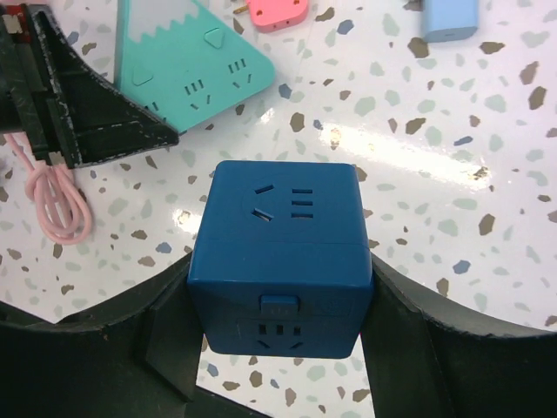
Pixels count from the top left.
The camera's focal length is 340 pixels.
Please identify which of the pink plug at (x=271, y=15) and the blue cube socket at (x=281, y=283) is nearest the camera.
The blue cube socket

Set the gripper width for the blue cube socket at (x=281, y=283): how wide is it?
~57 mm

Between the blue cube socket at (x=281, y=283) and the pink plug at (x=271, y=15), what's the distance?
~298 mm

